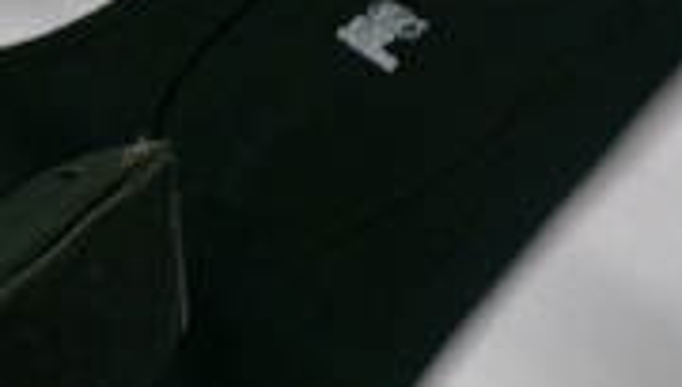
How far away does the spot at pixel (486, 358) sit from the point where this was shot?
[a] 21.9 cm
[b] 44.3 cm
a
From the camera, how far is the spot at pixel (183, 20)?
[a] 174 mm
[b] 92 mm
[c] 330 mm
c
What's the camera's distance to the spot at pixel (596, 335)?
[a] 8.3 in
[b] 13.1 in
a
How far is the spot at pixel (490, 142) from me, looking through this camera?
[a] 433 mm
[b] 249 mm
b
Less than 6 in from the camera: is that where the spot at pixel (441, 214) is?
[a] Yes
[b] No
b
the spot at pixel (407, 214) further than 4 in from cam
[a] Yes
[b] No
a
